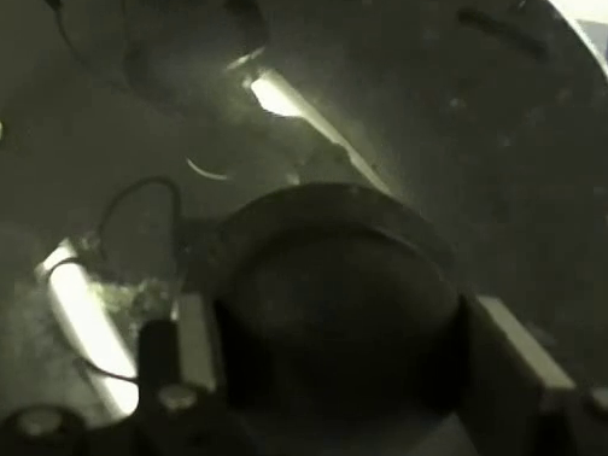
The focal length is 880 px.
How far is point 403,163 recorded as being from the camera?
21.0 centimetres

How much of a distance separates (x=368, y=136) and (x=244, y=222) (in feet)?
0.170

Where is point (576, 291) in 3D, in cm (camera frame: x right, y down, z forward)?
(6.1, 1.5, 21.4)

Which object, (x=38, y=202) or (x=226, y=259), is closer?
(x=226, y=259)

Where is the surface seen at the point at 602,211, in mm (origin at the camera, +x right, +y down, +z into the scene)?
(67, -4, 215)

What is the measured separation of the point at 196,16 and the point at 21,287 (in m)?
0.076

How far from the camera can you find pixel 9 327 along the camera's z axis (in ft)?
0.659

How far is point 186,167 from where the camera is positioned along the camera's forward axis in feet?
0.673

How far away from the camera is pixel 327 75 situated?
20.8cm

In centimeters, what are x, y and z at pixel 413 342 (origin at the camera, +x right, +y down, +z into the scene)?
(1.8, 2.0, 15.6)

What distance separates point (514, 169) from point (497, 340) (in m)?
0.068

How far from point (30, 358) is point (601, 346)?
132mm

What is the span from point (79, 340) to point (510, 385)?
0.331 feet

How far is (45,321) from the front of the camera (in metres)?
0.201

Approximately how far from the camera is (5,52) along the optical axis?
0.202 meters

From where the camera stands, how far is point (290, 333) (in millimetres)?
151

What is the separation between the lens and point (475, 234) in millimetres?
212

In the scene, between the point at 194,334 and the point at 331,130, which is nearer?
the point at 194,334

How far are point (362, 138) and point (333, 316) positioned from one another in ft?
0.220

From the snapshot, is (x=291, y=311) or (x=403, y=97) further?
(x=403, y=97)

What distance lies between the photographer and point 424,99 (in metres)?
0.211
